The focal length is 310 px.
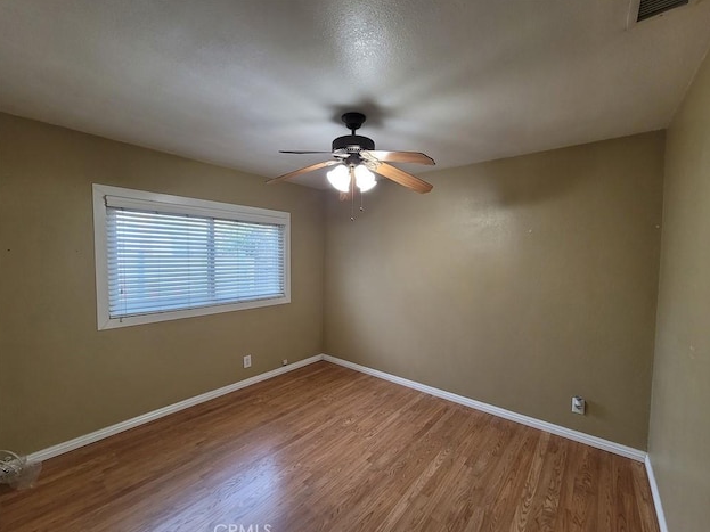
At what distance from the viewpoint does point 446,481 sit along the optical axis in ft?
6.60

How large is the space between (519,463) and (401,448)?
84 centimetres

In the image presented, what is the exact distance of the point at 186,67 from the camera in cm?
151

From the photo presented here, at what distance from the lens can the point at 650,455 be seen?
2081mm

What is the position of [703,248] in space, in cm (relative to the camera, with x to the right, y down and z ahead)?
(150, -7, 130)

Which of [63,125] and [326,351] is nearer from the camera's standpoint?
[63,125]

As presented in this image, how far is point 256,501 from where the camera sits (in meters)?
1.83

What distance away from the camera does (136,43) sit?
4.42ft

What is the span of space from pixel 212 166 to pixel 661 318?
12.5ft

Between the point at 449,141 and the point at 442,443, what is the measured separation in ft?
7.82

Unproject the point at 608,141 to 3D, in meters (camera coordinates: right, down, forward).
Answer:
(1.90, -0.93, 2.29)

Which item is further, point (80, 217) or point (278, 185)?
point (278, 185)

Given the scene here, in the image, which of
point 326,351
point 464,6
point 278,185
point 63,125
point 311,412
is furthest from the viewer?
point 326,351

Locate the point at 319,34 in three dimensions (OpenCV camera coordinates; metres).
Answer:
(-0.14, -0.95, 1.28)

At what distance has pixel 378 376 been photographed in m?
3.72

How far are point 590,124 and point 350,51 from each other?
1.74 meters

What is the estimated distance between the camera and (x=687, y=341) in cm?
146

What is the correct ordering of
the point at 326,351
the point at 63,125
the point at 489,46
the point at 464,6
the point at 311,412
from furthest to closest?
the point at 326,351, the point at 311,412, the point at 63,125, the point at 489,46, the point at 464,6

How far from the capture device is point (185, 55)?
142 centimetres

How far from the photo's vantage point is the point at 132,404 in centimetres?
262

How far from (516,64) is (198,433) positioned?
129 inches

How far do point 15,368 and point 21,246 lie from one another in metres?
0.82

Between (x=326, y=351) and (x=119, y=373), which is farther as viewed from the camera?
(x=326, y=351)
